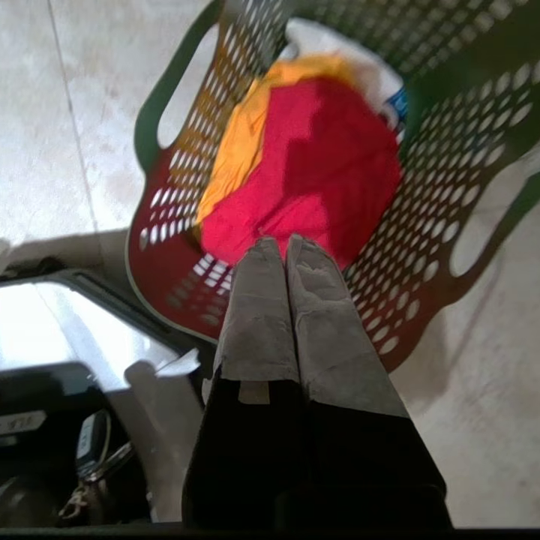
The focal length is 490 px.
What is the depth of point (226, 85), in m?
0.50
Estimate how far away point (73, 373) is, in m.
0.53
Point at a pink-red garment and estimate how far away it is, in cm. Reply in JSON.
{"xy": [316, 192], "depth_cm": 59.3}
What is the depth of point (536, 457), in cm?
77.4
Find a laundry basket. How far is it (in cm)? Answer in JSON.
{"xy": [479, 53], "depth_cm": 47.3}
